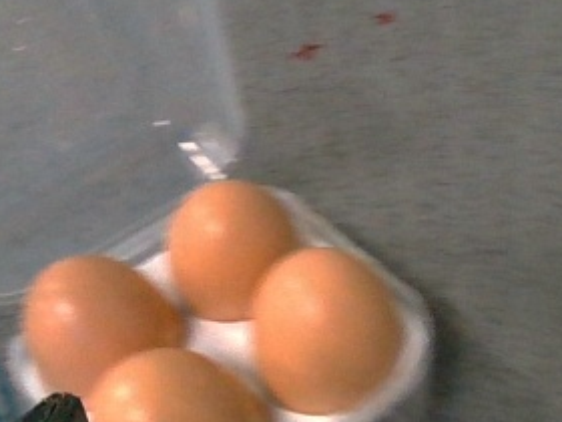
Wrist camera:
> Along the viewing direction, how far away is the surface at (364, 326) in inches? Round it. Number only.
8
> Along the viewing direction, how far away is the surface at (560, 5) in inches? Round it. Number only.
16
> Along the viewing direction, how far away is the surface at (328, 328) in inches? Round it. Number only.
8
> Along the viewing direction, how far away is the surface at (147, 290) in inches? Round it. Number only.
9
> Along the viewing direction, how far away is the surface at (284, 398) in inches? Round it. Number only.
8
> Along the viewing direction, how far away is the surface at (426, 45) in inches? Round it. Number only.
16
> Determine the distance from the surface at (273, 288) to the surface at (426, 45). In inches, please. Round it. Number only.
9
